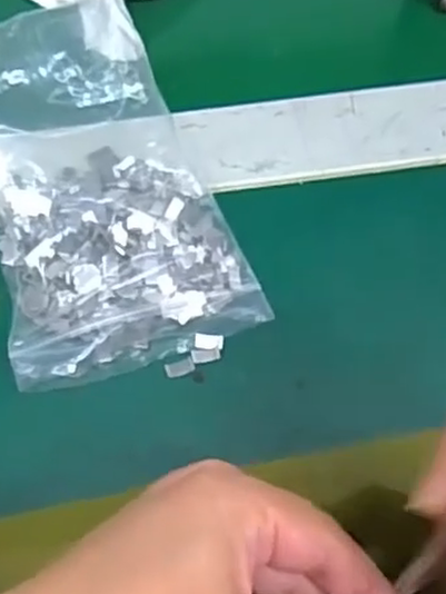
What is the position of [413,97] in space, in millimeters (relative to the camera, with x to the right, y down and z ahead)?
(82, -85, 346)

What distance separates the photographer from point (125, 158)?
320mm

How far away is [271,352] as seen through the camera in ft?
0.965

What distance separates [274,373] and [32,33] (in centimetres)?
15.8

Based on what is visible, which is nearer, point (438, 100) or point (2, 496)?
point (2, 496)

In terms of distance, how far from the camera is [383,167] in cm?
33.1

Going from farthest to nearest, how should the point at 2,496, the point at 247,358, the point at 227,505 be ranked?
1. the point at 247,358
2. the point at 2,496
3. the point at 227,505

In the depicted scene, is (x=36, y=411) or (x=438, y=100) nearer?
(x=36, y=411)

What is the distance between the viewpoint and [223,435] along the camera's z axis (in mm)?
282

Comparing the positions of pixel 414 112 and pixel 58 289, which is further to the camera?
pixel 414 112

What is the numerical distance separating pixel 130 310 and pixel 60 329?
27 mm

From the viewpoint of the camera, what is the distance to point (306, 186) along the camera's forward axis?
12.83 inches

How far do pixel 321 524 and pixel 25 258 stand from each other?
150 millimetres

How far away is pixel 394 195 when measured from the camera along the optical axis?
0.330 metres

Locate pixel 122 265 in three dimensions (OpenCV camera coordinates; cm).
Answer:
(-3.9, -1.2, 29.6)

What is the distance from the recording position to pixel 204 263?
300 mm

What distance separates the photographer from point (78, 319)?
0.285m

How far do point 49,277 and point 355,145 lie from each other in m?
0.141

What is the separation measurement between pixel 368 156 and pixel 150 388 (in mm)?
136

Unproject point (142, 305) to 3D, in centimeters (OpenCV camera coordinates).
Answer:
(-3.1, 0.4, 29.2)

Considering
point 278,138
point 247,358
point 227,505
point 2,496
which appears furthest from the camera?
point 278,138

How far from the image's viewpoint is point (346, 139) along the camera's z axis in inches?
13.19

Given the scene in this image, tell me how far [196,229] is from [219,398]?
0.068m
